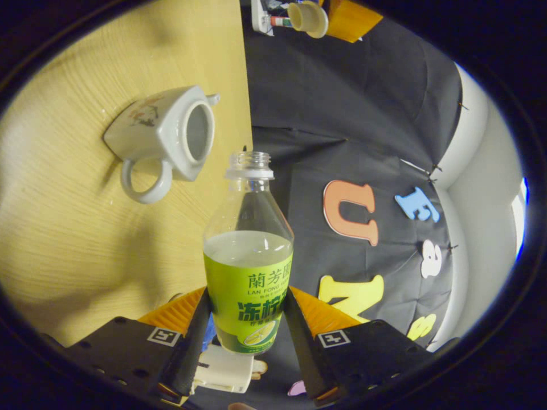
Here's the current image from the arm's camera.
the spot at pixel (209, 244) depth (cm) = 10.0
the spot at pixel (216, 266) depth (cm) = 9.4
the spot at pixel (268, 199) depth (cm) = 11.0
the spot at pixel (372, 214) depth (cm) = 78.6
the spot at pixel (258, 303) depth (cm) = 9.6
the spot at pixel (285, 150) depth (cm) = 87.6
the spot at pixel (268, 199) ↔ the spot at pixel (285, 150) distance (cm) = 82.7
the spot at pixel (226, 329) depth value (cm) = 10.2
